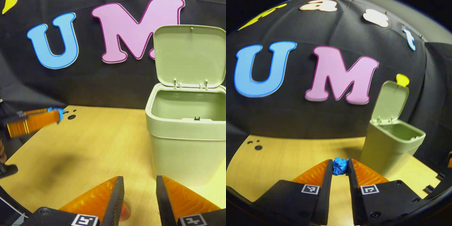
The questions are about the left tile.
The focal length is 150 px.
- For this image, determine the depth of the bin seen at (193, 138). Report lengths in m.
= 0.249
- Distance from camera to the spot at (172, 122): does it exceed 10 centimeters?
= Yes
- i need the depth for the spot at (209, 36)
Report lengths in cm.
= 26.4
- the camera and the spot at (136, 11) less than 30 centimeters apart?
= No
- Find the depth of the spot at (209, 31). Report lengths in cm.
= 25.3
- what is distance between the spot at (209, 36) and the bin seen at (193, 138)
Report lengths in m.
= 0.274
